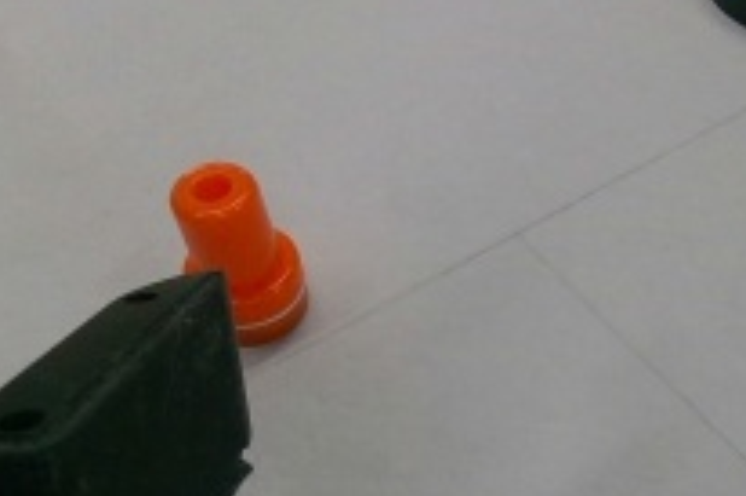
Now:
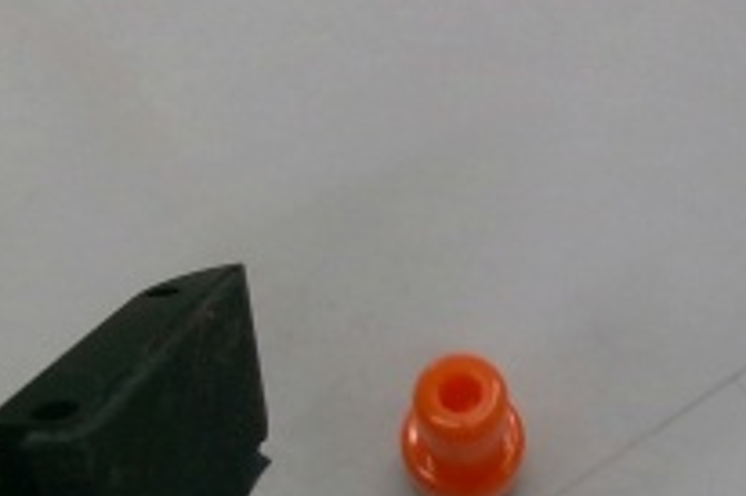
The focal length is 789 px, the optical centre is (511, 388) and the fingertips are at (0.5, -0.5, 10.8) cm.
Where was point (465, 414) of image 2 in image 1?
[217, 201]
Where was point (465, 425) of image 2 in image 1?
[217, 211]
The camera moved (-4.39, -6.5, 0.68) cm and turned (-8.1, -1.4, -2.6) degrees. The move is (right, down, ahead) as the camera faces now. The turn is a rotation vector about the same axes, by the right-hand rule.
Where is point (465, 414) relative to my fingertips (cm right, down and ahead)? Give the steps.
Match in image 1: (217, 201)
Lens distortion: small
With the camera's turn undone = (217, 201) rotated by (8.1, 1.4, 2.6) degrees = (237, 67)
Disparity in y = 67 - 414 = -347 px
Pixels from centre = 67 - 388 = -321 px
Depth = (focal length × move down - pixels from centre × move ahead) / disparity = (789 × (-6.5) - (-321) × 0.68) / (-347) = (-5128.5 - (-218.28)) / (-347) = -4910.22 / (-347) = 14.2 cm
Right of the camera = (x - centre x) × depth / focal length = (465 - 511) × 14.2 / 789 = -0.8 cm
Down from the camera = (y - centre y) × depth / focal length = (414 - 388) × 14.2 / 789 = 0.5 cm
Offset = (right, down, depth) - fingertips = (-0.8, 0.5, 14.2) - (0.5, -0.5, 10.8) = (-1.3, 1.0, 3.4) cm
Between the fingers? no
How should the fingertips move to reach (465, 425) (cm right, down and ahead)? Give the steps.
Match in image 1: (217, 211)
Lens distortion: small
With the camera's turn undone = (217, 211) rotated by (8.1, 1.4, 2.6) degrees = (237, 78)
Disparity in y = 78 - 425 = -347 px
Pixels from centre = 78 - 388 = -310 px
Depth = (focal length × move down - pixels from centre × move ahead) / disparity = (789 × (-6.5) - (-310) × 0.68) / (-347) = (-5128.5 - (-210.8)) / (-347) = -4917.7 / (-347) = 14.2 cm
Right of the camera = (x - centre x) × depth / focal length = (465 - 511) × 14.2 / 789 = -0.8 cm
Down from the camera = (y - centre y) × depth / focal length = (425 - 388) × 14.2 / 789 = 0.7 cm
Offset = (right, down, depth) - fingertips = (-0.8, 0.7, 14.2) - (0.5, -0.5, 10.8) = (-1.3, 1.2, 3.4) cm
Between the fingers? no
